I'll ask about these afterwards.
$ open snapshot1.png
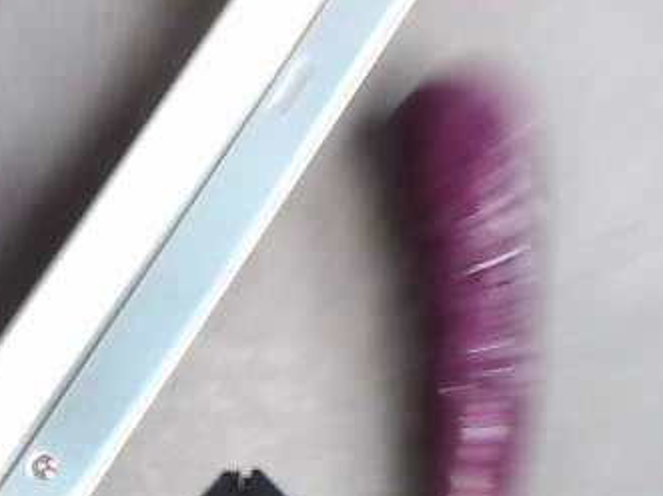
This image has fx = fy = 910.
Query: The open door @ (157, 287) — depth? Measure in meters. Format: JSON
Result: {"answer_m": 0.238}
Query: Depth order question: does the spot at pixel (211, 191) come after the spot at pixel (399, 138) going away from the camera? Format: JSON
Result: {"answer": false}
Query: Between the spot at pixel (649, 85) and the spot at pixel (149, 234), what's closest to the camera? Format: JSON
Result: {"answer": "spot at pixel (149, 234)"}
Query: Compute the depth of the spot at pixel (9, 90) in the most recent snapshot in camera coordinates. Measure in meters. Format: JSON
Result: {"answer_m": 0.276}
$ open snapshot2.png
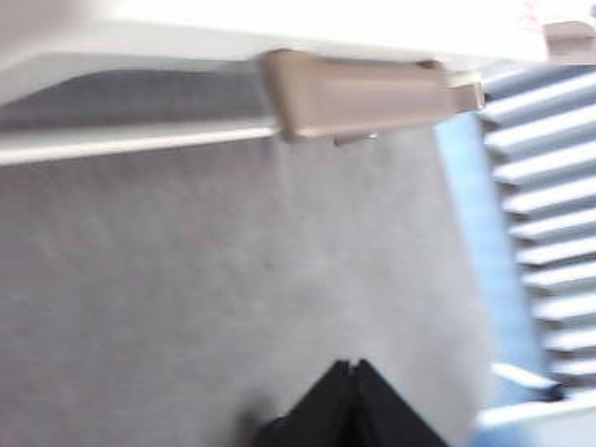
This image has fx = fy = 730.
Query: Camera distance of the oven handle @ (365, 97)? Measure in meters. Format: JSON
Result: {"answer_m": 0.256}
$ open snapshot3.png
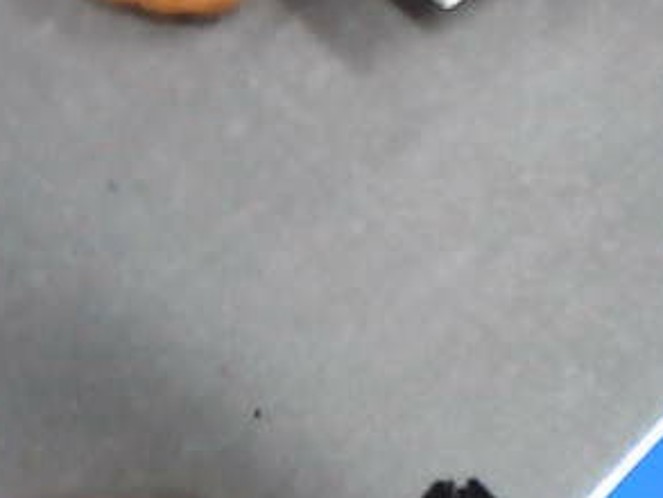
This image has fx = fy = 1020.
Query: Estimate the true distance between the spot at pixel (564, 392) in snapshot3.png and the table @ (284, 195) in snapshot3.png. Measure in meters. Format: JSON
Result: {"answer_m": 0.159}
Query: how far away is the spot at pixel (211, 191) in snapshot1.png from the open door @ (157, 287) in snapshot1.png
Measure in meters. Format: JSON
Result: {"answer_m": 0.030}
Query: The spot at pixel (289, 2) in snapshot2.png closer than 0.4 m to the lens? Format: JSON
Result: {"answer": true}
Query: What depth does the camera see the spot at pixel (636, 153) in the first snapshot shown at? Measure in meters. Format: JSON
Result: {"answer_m": 0.344}
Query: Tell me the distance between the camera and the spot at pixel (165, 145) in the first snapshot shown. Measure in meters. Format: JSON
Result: {"answer_m": 0.245}
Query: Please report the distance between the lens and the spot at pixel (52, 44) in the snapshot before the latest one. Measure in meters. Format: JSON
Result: {"answer_m": 0.156}
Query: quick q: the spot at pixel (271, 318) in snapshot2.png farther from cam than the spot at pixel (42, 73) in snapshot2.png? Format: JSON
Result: {"answer": true}
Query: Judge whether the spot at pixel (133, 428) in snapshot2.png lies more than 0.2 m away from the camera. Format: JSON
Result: {"answer": true}
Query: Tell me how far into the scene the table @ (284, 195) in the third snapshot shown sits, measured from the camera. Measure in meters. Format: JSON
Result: {"answer_m": 0.485}
